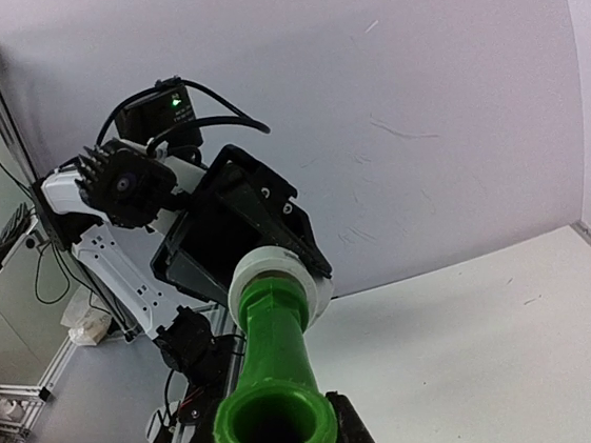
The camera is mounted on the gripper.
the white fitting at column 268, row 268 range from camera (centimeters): 13.8
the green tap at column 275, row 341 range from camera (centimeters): 9.6
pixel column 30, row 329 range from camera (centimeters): 140.2
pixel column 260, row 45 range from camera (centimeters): 51.1
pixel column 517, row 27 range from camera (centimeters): 47.4
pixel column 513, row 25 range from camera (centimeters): 47.3
